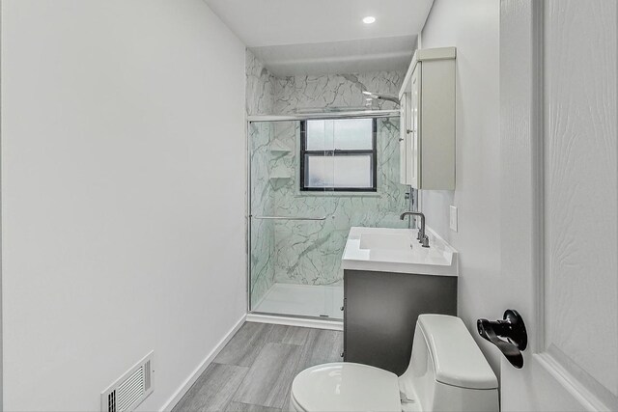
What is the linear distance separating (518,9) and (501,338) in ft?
1.98

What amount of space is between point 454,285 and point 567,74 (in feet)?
4.36

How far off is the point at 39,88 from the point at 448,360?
159 centimetres

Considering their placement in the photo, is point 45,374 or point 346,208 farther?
point 346,208

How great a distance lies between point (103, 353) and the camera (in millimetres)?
1331

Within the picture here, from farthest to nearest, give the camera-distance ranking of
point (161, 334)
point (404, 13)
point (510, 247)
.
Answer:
point (404, 13) > point (161, 334) > point (510, 247)

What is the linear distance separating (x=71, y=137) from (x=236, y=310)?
6.30ft

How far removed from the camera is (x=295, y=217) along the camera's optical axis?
311 centimetres

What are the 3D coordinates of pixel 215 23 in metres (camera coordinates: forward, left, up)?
(2.29, 0.65, 1.28)

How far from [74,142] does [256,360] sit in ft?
5.82

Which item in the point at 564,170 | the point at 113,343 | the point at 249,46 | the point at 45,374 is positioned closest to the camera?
the point at 564,170

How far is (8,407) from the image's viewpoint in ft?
3.19

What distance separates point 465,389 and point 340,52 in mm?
2831

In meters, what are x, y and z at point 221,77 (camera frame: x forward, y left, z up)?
(2.39, 0.64, 0.94)

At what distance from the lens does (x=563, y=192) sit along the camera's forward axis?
0.45m

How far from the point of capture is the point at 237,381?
6.70 ft

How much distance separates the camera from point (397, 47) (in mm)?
2891

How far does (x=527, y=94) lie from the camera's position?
21.0 inches

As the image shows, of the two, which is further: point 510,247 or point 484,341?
point 484,341

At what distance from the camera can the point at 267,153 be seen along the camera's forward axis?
3104 mm

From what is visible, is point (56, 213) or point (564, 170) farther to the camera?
point (56, 213)

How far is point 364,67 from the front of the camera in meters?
3.35

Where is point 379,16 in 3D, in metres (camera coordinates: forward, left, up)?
(2.35, -0.50, 1.36)
